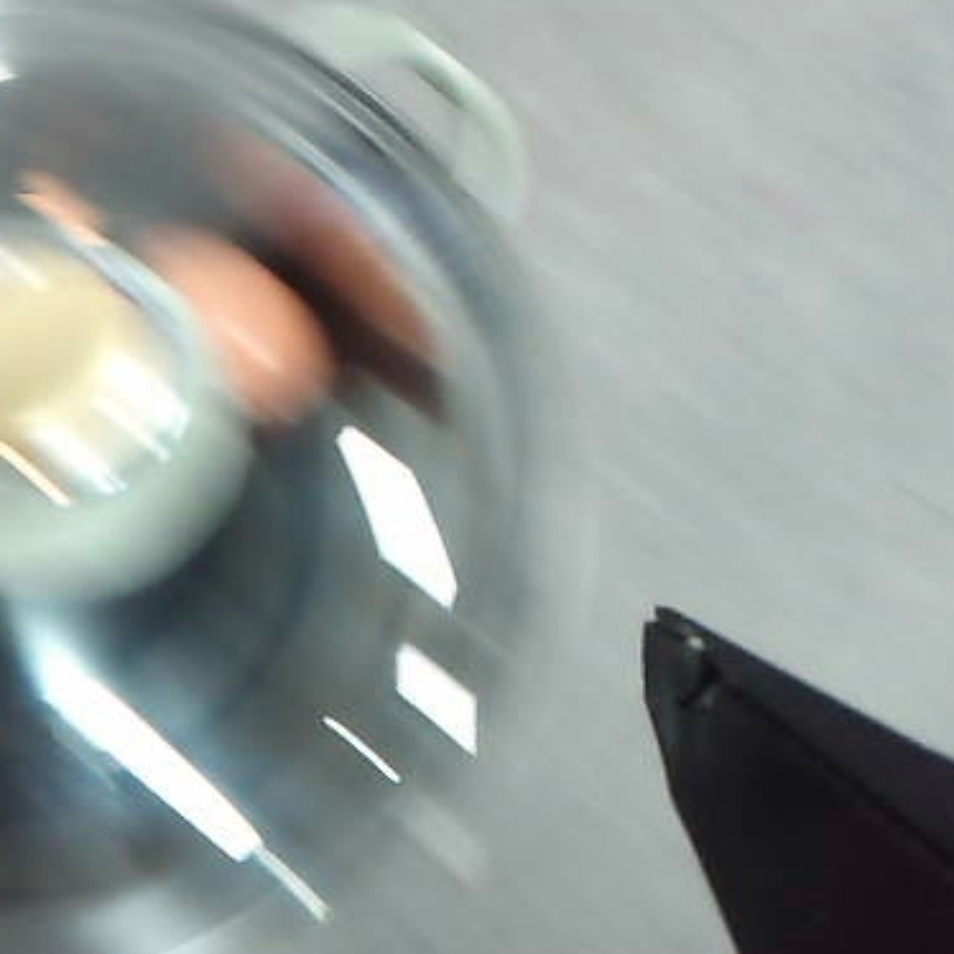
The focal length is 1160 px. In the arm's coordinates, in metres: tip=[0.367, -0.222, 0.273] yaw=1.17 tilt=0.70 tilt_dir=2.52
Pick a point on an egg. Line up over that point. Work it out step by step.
Egg: pixel (246, 317)
Going straight down, the gripper lands at: (168, 754)
Error right in the image ≈ 0.011 m
Error up in the image ≈ 0.111 m
Image right, in the arm's axes = (cos(yaw), sin(yaw)) = (cos(1.17), sin(1.17)) = (0.390, 0.921)
Image up, in the arm's axes = (-sin(yaw), cos(yaw)) = (-0.921, 0.390)
Move = error right · image right + error up · image up = 0.011 · (0.390, 0.921) + 0.111 · (-0.921, 0.390) = (-0.098, 0.053) m
Goal = tip + move = (0.367, -0.222) + (-0.098, 0.053) = (0.269, -0.169) m
Length of the move = √((-0.098)² + 0.053²) = 0.111 m
Lined up already (within 0.02 m)? 0.111 ≥ 0.02, so no
